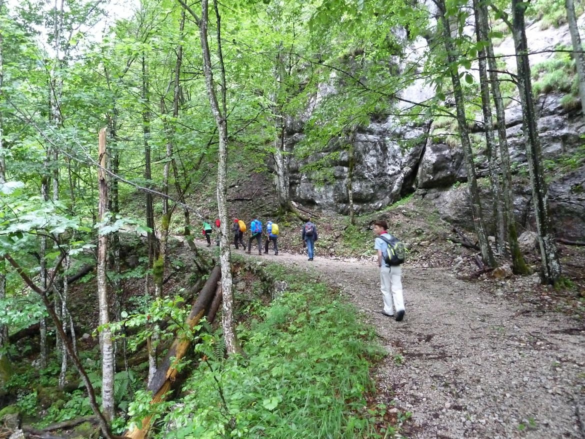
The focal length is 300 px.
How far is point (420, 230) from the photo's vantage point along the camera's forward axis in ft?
46.8

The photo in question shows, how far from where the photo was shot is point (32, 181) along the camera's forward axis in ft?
33.1

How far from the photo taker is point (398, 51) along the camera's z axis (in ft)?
33.6

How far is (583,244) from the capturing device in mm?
9859

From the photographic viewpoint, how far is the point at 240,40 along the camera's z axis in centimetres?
870

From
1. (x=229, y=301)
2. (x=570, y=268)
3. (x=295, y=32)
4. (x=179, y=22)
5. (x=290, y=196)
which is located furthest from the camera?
(x=290, y=196)

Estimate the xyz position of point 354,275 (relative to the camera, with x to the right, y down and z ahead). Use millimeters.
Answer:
(2121, 1916, 10062)

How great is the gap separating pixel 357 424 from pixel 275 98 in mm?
15809

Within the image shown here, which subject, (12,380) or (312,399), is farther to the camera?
(12,380)

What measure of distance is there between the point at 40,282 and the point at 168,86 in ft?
28.0

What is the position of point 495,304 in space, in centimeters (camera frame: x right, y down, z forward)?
(456, 191, 664)

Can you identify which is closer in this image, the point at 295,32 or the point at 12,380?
the point at 12,380

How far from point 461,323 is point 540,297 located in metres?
2.44

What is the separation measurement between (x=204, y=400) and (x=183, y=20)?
34.2 ft

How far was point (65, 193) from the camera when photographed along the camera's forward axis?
11.1 metres

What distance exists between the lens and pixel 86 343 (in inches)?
439

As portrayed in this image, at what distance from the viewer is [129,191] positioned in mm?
11648

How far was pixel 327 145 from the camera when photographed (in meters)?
19.1

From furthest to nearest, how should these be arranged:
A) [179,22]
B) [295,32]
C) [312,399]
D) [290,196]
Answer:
[290,196]
[295,32]
[179,22]
[312,399]

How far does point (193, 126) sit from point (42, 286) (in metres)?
7.08

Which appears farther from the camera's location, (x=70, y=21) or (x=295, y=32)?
(x=295, y=32)

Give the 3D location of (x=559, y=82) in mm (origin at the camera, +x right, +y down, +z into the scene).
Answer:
(11430, -5849, 12633)

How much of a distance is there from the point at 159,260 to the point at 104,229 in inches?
220
